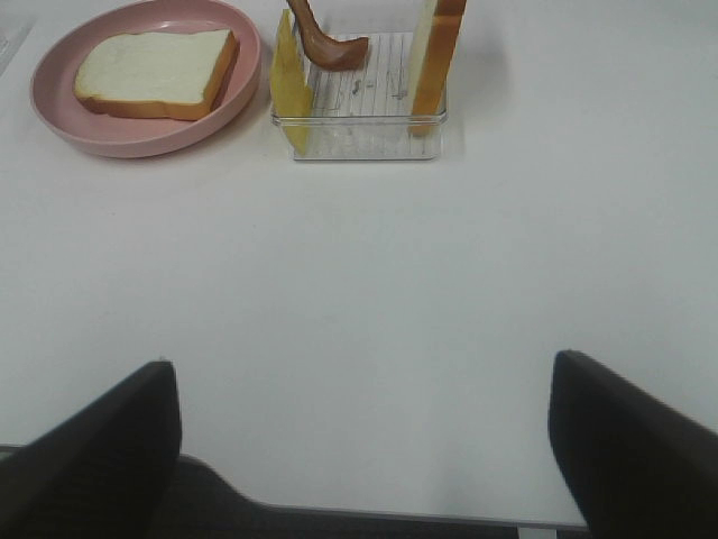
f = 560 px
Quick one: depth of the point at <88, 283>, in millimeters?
402 millimeters.
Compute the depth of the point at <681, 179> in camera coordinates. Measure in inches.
16.3 inches.
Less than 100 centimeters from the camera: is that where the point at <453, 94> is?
Yes.
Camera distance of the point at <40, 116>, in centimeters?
46.2 centimeters.
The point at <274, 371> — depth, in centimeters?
35.2 centimeters.
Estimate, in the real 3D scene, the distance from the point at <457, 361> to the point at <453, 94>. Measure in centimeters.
24.6 centimeters.
